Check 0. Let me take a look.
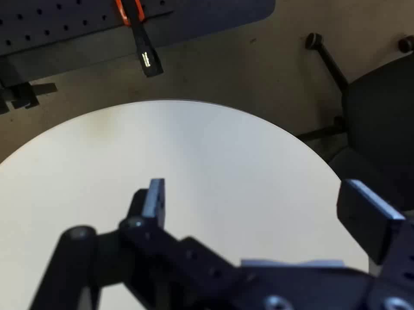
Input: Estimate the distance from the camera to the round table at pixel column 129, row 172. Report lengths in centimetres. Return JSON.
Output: {"value_cm": 51.9}
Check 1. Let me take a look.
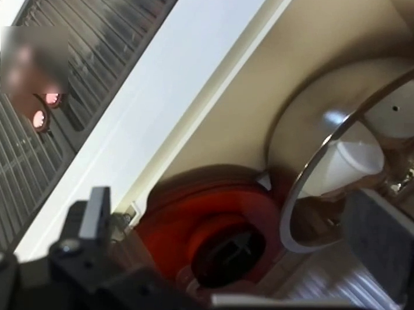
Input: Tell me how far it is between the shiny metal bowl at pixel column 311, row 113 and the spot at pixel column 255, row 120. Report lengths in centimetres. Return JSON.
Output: {"value_cm": 4.4}
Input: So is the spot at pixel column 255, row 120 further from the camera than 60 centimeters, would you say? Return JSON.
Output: {"value": false}
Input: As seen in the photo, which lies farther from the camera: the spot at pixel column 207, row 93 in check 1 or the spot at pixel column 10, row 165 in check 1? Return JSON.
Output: {"value": "spot at pixel column 10, row 165 in check 1"}
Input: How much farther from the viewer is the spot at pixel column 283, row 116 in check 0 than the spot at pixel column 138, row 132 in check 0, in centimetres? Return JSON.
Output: {"value_cm": 90.1}
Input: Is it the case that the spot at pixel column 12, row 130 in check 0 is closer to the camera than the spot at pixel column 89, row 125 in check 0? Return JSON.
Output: {"value": false}
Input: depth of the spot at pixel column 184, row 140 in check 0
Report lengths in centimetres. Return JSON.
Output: {"value_cm": 50.7}
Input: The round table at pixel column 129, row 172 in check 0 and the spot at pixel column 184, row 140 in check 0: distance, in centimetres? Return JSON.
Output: {"value_cm": 10.7}
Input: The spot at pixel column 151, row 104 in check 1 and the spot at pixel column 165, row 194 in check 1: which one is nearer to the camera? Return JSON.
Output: {"value": "spot at pixel column 151, row 104 in check 1"}
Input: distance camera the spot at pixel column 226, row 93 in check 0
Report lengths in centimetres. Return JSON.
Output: {"value_cm": 134.6}
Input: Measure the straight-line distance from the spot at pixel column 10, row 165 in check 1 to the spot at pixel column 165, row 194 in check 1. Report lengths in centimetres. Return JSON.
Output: {"value_cm": 15.0}
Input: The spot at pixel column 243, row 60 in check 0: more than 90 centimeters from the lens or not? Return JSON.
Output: {"value": true}
